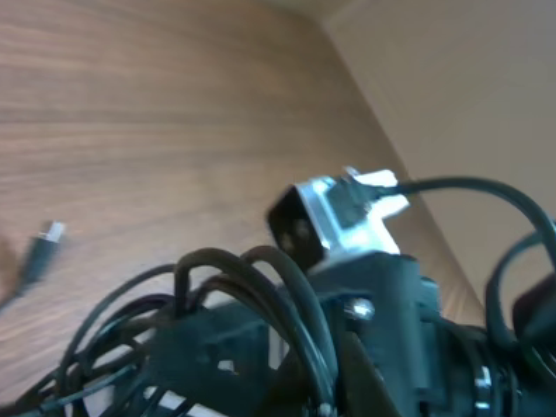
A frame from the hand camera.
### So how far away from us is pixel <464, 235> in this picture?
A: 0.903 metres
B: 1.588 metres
A

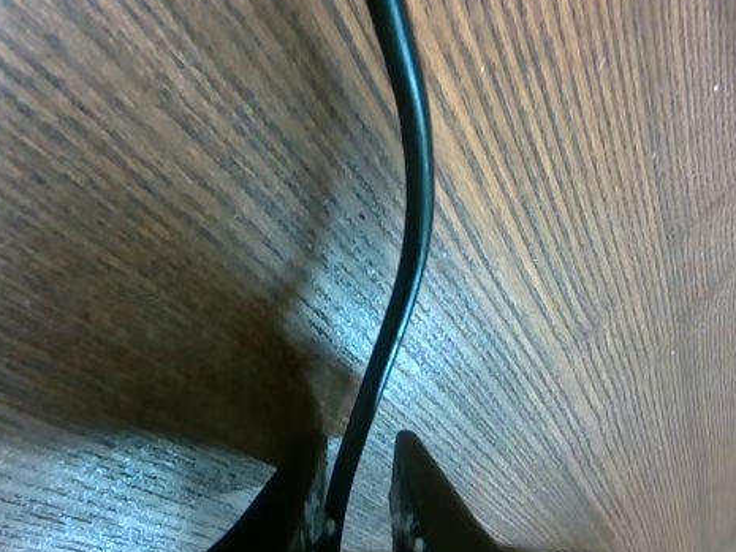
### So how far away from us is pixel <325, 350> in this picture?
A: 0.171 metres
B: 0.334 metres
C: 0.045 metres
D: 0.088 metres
D

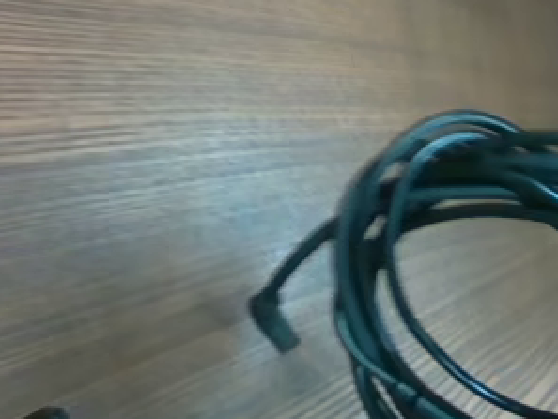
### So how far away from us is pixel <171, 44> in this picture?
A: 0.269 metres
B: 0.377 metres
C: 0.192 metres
A

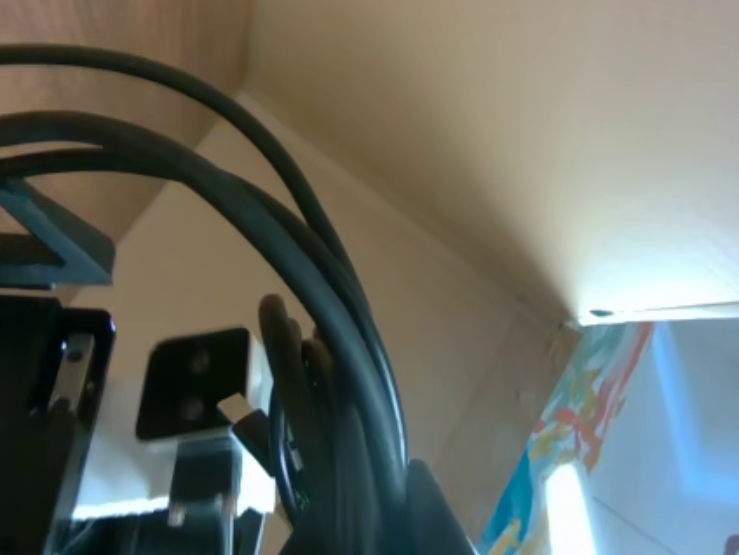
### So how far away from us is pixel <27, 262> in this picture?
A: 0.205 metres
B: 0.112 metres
A

